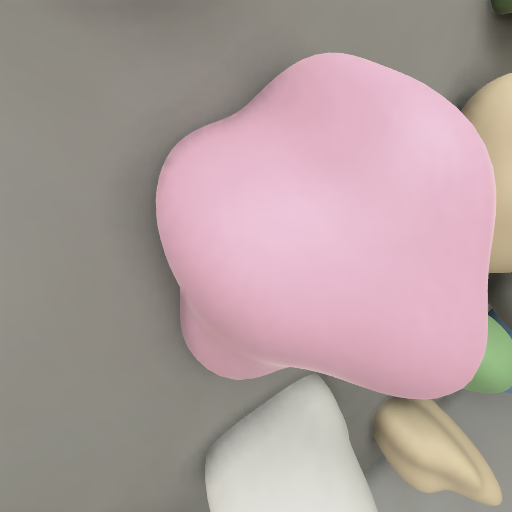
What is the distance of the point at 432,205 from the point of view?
88 mm

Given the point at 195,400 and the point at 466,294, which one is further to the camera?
the point at 195,400

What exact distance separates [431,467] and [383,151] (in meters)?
0.84

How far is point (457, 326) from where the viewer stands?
0.317 ft

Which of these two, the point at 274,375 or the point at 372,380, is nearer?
the point at 372,380

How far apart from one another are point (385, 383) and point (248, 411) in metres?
0.30

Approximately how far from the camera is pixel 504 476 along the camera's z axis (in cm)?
76.1

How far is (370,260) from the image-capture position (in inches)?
3.89

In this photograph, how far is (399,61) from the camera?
9.56 inches

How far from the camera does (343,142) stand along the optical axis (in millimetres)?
105

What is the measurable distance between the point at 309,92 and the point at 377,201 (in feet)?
0.28

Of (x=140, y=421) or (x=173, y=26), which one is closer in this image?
(x=173, y=26)

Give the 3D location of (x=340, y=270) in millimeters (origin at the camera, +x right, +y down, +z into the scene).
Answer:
(42, 7, 102)

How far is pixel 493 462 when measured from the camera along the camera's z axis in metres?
0.80

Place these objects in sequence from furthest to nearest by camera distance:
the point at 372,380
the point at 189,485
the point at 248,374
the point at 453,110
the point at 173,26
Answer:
1. the point at 189,485
2. the point at 248,374
3. the point at 173,26
4. the point at 372,380
5. the point at 453,110

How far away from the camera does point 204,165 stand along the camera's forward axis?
0.13 metres

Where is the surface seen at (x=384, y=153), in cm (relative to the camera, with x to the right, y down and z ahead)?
(5.9, -4.7, 9.4)

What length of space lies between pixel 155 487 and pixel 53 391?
0.24m

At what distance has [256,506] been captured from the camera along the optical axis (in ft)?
0.85

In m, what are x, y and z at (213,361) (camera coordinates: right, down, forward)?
(-0.041, 0.102, 0.201)

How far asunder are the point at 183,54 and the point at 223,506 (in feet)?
1.60

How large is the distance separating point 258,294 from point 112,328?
17.1 cm

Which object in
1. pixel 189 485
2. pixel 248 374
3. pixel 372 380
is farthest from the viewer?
pixel 189 485
